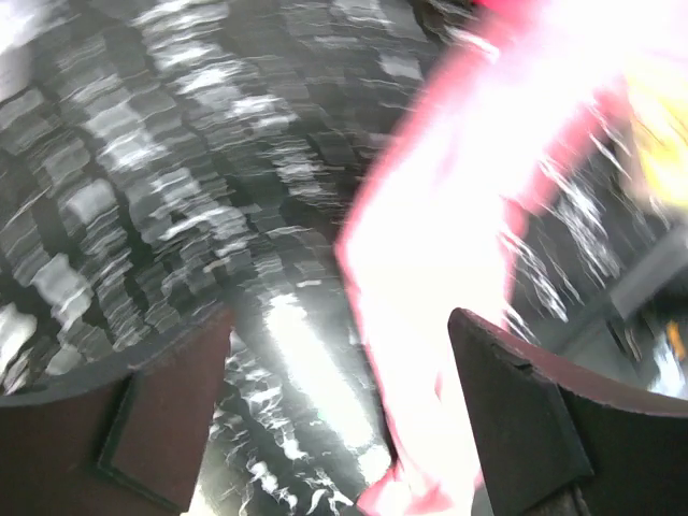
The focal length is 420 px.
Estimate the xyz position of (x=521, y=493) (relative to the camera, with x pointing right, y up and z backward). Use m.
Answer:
(0.038, -0.050, -0.089)

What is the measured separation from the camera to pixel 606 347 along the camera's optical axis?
0.52 m

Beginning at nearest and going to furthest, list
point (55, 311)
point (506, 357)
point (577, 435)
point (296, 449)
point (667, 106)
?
point (577, 435) < point (506, 357) < point (55, 311) < point (296, 449) < point (667, 106)

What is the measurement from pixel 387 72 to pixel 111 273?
372 millimetres

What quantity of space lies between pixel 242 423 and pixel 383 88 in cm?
39.2

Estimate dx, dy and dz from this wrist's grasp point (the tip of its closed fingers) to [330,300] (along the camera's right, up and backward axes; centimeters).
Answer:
(-1.3, -1.9, -27.3)

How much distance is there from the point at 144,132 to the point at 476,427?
15.55 inches

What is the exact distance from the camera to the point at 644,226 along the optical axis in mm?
593

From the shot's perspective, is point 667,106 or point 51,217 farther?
point 667,106

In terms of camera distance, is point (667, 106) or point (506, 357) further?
point (667, 106)

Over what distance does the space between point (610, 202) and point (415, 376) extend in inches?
15.34

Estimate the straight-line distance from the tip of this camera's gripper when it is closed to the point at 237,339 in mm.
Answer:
261

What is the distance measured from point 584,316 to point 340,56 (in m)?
0.44

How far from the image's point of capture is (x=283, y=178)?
0.43m

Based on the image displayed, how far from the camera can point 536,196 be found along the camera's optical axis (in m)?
0.54

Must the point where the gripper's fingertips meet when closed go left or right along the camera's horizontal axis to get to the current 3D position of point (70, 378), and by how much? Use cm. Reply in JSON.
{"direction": "left", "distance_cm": 4.9}

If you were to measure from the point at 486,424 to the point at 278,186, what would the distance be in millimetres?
354

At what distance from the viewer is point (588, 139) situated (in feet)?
1.93

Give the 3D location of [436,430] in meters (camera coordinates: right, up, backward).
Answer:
(0.091, -0.167, -0.413)

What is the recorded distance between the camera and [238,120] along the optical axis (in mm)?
426

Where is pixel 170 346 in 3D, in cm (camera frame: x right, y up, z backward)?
(-4.1, -2.0, -9.9)

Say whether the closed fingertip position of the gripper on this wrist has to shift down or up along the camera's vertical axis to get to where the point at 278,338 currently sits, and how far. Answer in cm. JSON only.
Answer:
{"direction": "down", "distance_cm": 5.3}

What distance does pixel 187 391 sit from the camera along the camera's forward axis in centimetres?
10.6

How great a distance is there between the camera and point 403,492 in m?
0.40

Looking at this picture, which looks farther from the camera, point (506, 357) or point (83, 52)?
point (83, 52)

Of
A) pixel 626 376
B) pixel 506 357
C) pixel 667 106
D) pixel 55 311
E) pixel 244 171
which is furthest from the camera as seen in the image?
pixel 667 106

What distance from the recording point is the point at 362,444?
1.329 feet
